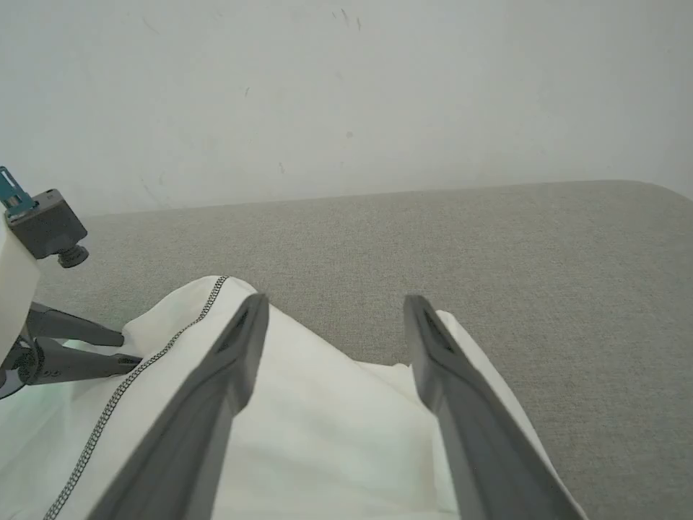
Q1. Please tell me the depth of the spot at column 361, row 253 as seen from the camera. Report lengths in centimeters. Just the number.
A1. 36.0

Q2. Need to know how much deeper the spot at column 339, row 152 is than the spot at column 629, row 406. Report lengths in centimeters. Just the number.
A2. 37.7

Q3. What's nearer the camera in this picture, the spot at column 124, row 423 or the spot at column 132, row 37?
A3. spot at column 124, row 423

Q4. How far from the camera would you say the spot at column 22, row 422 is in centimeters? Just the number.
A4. 24.2

